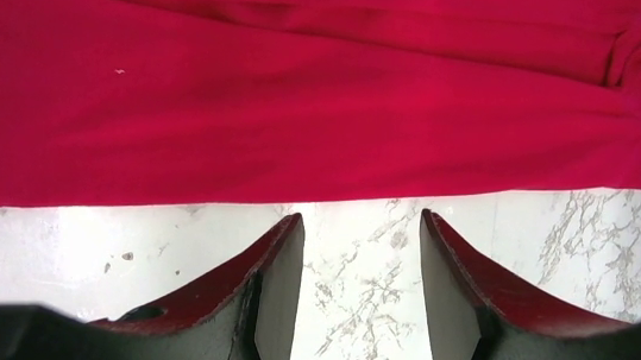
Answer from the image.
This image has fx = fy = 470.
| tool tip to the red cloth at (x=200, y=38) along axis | 11.8 centimetres |
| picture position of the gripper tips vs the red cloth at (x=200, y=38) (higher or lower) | lower |
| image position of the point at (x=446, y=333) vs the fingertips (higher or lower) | lower |
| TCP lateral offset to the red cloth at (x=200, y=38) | left: 8.1 centimetres |
